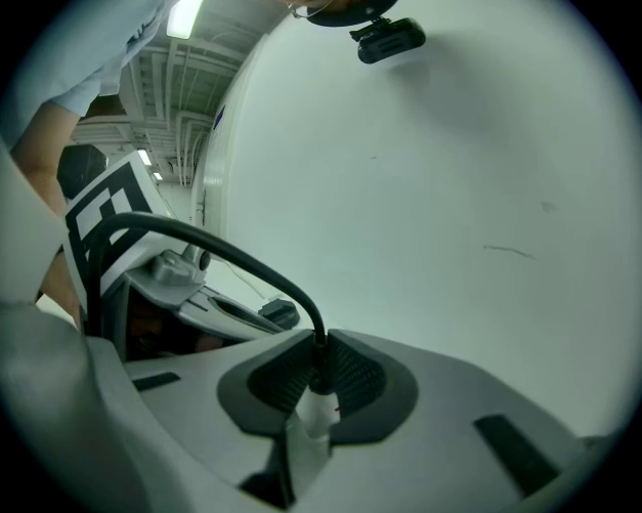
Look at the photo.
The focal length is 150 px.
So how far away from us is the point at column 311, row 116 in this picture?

19.3 centimeters.

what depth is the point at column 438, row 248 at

12.2 centimeters.

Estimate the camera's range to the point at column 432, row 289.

13.2 centimeters.

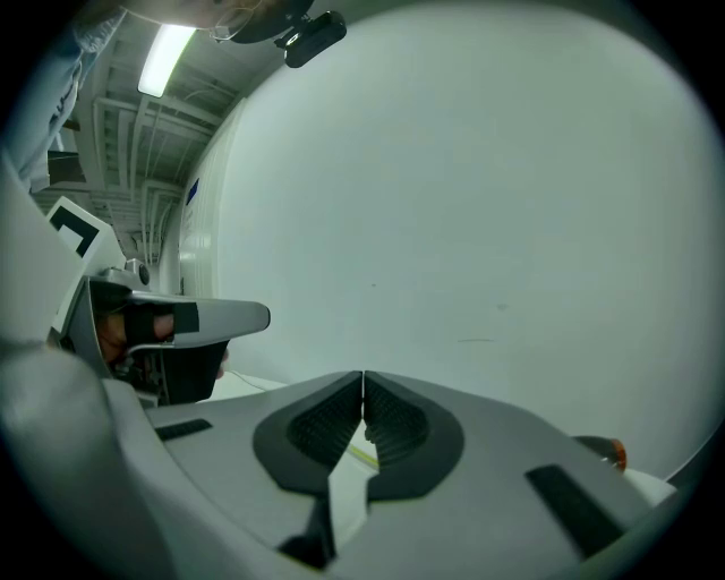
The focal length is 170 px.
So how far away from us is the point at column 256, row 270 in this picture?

38.6 centimeters.

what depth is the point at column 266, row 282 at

37.2 centimeters.

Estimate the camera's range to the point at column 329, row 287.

30.2 centimeters.

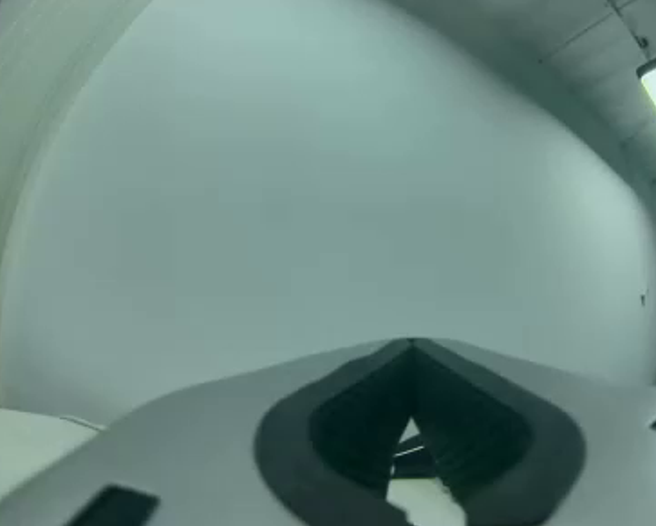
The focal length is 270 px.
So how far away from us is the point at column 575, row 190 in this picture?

92.2 centimeters.

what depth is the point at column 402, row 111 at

67.1 centimeters.

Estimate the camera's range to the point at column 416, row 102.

69.0 centimeters.

